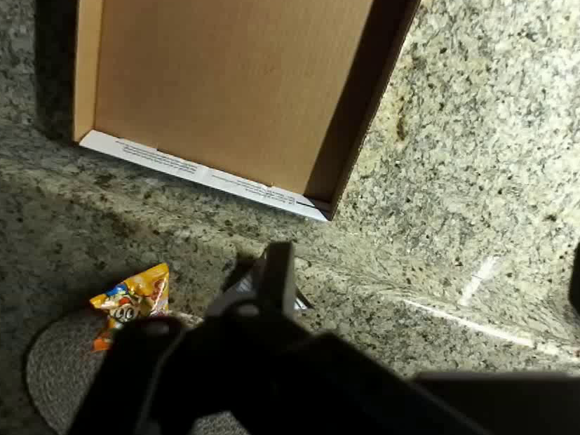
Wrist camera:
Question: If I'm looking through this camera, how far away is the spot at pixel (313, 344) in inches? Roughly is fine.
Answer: 4 inches.

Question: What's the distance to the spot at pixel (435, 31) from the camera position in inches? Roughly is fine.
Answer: 22 inches.

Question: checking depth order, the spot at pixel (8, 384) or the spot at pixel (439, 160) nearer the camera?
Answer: The spot at pixel (439, 160).

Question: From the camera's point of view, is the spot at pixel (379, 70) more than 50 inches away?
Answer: No.

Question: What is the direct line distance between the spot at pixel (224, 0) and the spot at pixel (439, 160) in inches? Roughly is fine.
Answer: 12 inches.

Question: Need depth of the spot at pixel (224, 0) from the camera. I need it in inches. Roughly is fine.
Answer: 22 inches.

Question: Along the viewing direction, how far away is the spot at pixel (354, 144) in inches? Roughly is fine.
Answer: 25 inches.

